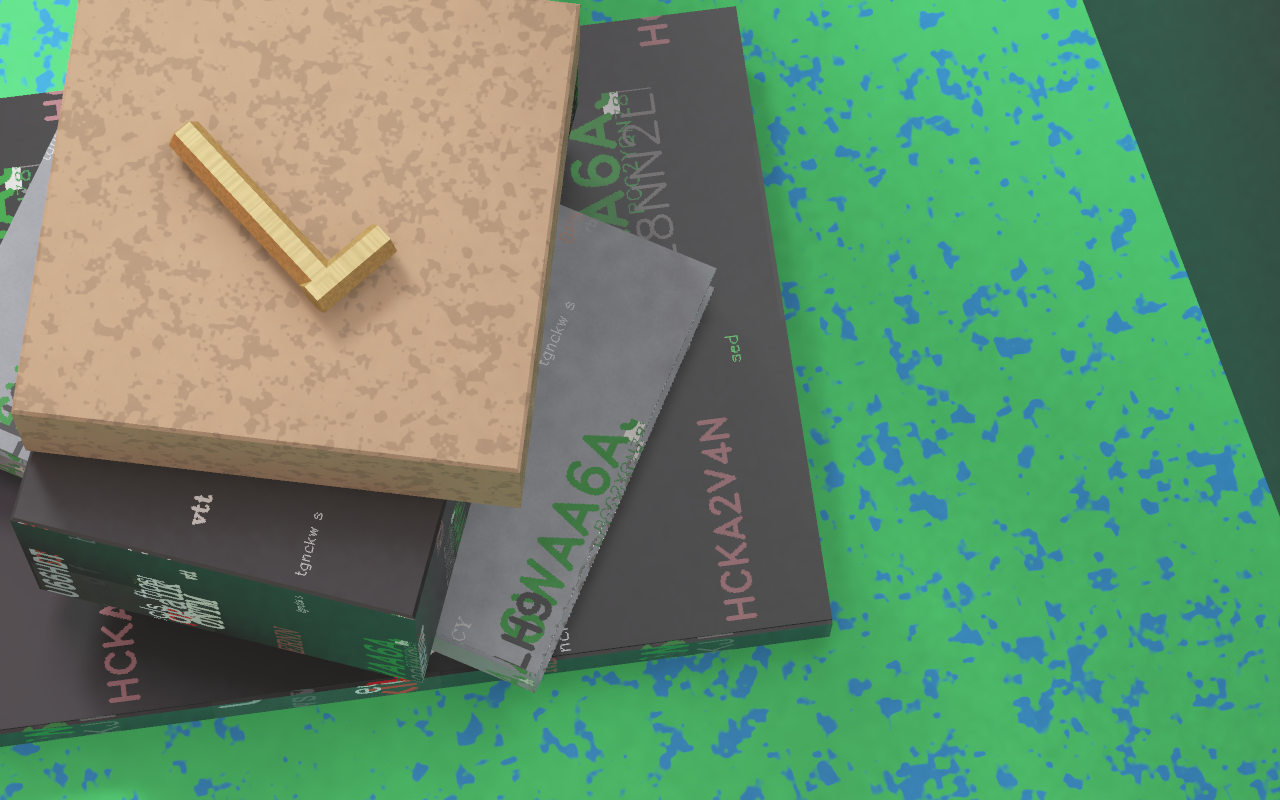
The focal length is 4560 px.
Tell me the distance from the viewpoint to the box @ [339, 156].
107.4 cm.
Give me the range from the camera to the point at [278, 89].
107.9 cm.
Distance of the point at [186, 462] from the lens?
107.9 cm.
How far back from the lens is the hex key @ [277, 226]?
106.1 cm.
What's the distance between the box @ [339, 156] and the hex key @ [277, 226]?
2.6 cm.
